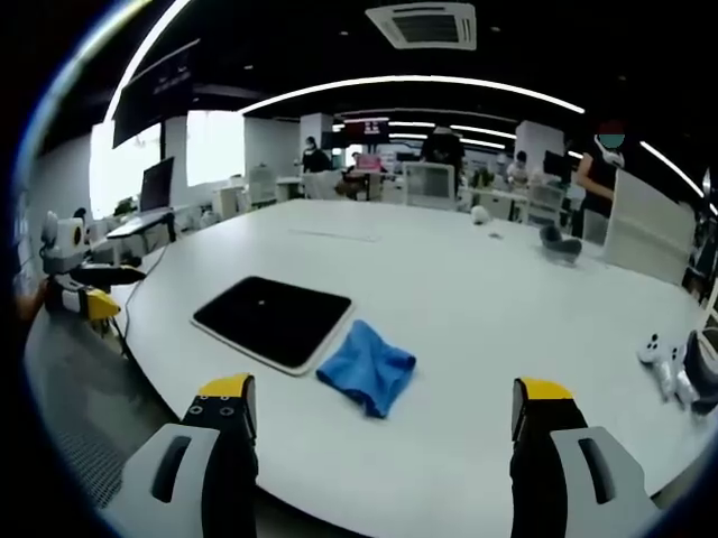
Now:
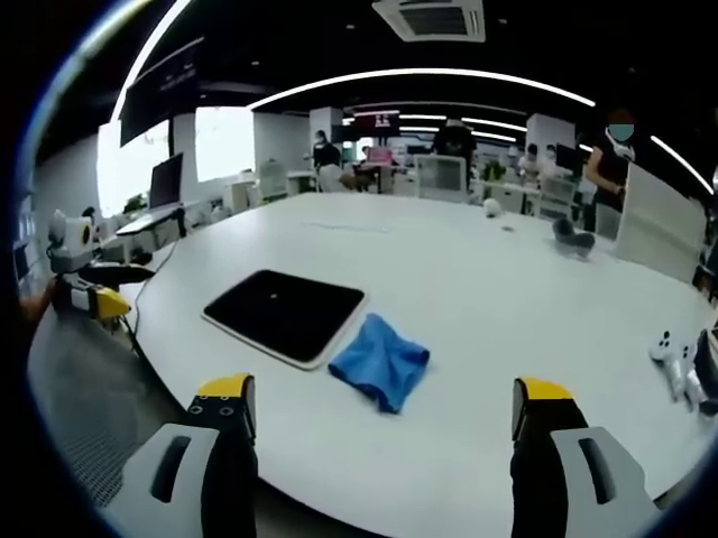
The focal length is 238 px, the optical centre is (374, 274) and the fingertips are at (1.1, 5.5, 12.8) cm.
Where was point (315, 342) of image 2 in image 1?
[303, 348]
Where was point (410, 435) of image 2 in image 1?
[398, 440]
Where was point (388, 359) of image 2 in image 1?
[375, 365]
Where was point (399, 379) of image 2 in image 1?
[386, 385]
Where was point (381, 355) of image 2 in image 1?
[368, 362]
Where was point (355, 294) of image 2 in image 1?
[342, 301]
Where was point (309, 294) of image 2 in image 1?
[296, 300]
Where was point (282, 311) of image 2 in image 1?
[270, 317]
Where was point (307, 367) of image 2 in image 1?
[296, 372]
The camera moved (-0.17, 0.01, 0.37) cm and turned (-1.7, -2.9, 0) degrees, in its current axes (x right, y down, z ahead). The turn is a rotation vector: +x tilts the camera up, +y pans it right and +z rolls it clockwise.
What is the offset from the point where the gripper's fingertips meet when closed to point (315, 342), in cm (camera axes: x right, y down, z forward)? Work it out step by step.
Same point in image 1: (303, 348)
Lens distortion: small
Corrected for the turn = (303, 348) rotated by (1.7, 2.9, 0) degrees = (316, 339)
Disparity in y = 339 − 342 = -3 px, too small to triangulate
Estimated depth ≈ 26.4 cm
Right of the camera ≈ -6.8 cm
Down from the camera ≈ 7.9 cm
Offset = (right, down, depth) − fingertips = (-6.8, 7.9, 26.4) − (1.1, 5.5, 12.8) = (-7.9, 2.4, 13.6) cm
If I closed now, would that point be between the fingertips? no
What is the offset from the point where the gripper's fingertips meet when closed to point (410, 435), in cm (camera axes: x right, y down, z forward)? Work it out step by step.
Same point in image 1: (398, 440)
Lens distortion: too large to triangulate
Estimated depth ≈ 16.9 cm
Right of the camera ≈ 3.1 cm
Down from the camera ≈ 13.9 cm
Offset = (right, down, depth) − fingertips = (3.1, 13.9, 16.9) − (1.1, 5.5, 12.8) = (2.0, 8.4, 4.1) cm
If I closed now, would that point be between the fingertips? no
